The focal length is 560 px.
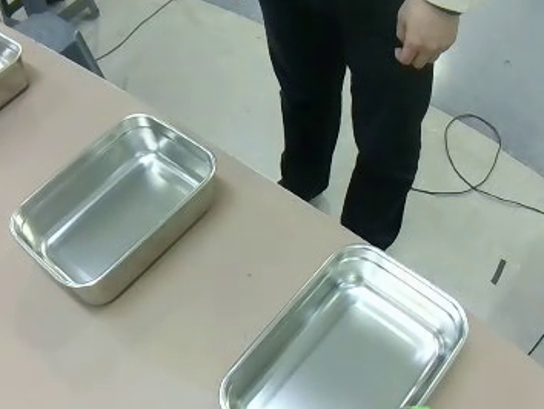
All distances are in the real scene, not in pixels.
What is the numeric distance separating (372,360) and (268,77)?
1.66 metres

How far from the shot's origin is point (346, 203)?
54.52 inches

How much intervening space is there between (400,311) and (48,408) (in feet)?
1.05

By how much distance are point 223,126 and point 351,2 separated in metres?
1.07

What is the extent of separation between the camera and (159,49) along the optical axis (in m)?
2.15

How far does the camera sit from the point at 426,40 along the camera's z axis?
2.583 feet

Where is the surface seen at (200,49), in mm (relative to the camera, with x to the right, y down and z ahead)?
(-270, -612, 2123)

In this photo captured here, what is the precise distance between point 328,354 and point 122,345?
7.15 inches

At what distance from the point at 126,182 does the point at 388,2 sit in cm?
50.8

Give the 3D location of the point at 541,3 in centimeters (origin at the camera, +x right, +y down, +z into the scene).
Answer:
(126.3, -96.0, 228.3)

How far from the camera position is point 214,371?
0.45m

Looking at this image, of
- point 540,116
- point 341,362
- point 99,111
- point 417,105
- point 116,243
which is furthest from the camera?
point 540,116

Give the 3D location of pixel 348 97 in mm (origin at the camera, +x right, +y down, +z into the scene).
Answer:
(267, -374, 1910)

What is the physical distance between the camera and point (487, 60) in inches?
79.87

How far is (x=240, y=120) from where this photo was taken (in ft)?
6.18

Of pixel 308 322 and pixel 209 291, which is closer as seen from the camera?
pixel 308 322

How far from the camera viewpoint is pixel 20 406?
1.421ft

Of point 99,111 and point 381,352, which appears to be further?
point 99,111

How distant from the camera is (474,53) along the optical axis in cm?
205.4

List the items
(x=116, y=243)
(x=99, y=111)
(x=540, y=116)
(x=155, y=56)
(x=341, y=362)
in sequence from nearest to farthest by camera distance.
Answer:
(x=341, y=362) < (x=116, y=243) < (x=99, y=111) < (x=540, y=116) < (x=155, y=56)

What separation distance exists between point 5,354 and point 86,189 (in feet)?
0.61

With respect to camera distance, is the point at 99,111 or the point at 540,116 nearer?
the point at 99,111

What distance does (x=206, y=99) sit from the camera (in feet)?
6.43
